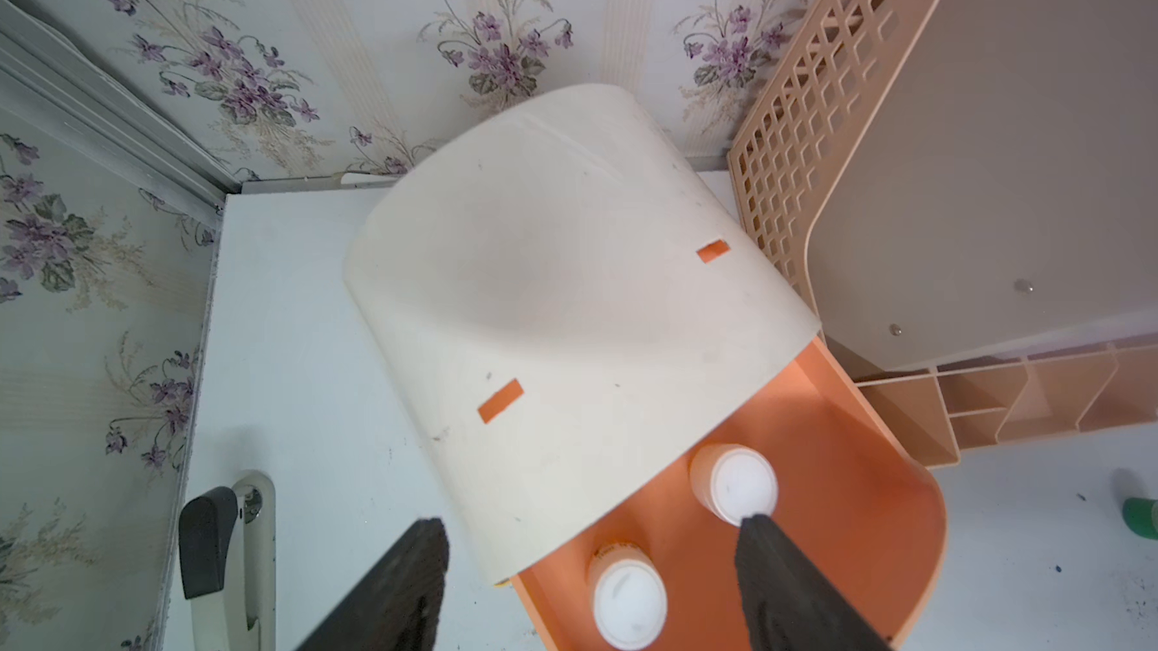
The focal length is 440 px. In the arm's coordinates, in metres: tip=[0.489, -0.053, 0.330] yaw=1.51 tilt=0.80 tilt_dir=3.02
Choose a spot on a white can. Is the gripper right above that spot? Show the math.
White can: at (625, 582)
Where the gripper would land: (582, 500)
Error right in the picture: about 0.020 m
Error up in the picture: about -0.034 m
Picture right, in the arm's axes = (cos(yaw), sin(yaw)) = (cos(1.51), sin(1.51)) = (0.061, 0.998)
Picture up, in the arm's axes = (-sin(yaw), cos(yaw)) = (-0.998, 0.061)
Move = error right * picture right + error up * picture up = 0.020 * (0.061, 0.998) + (-0.034) * (-0.998, 0.061) = (0.035, 0.018) m
Target = tip + move = (0.489, -0.053) + (0.035, 0.018) = (0.524, -0.035) m
Distance to move = sqrt(0.035^2 + 0.018^2) = 0.039 m
Lined up (within 0.02 m)? 0.039 >= 0.02, so no
